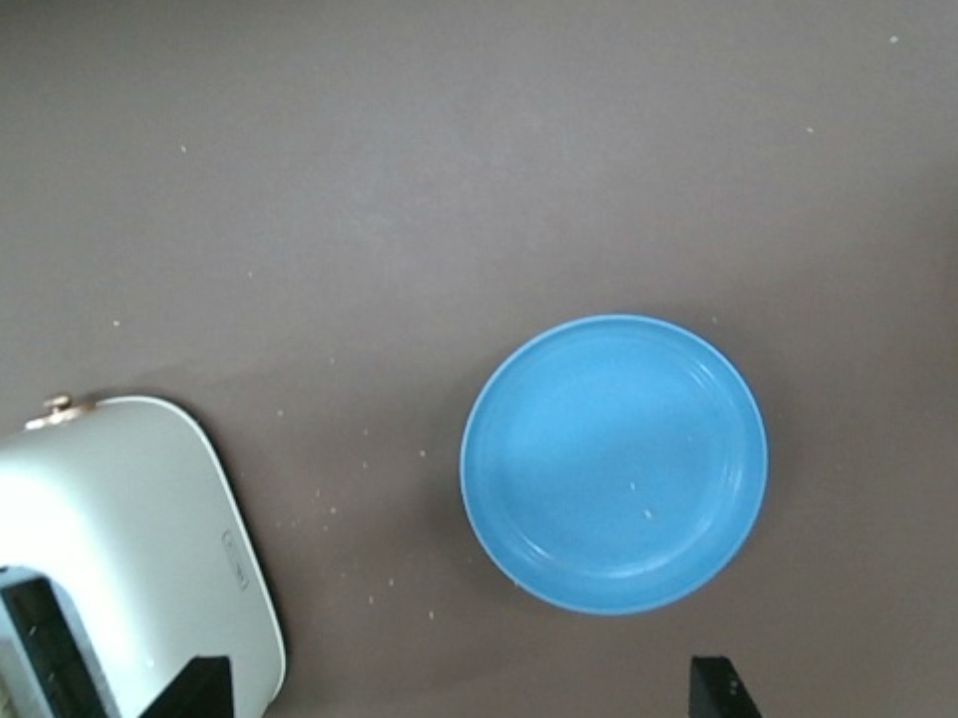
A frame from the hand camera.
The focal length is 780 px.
Question: If this photo were mirrored left to right, would the toaster end up on the left half?
Options: yes | no
Answer: no

Question: Would taping a card over the right half of the image leave the toaster mostly uncovered?
Options: yes | no
Answer: yes

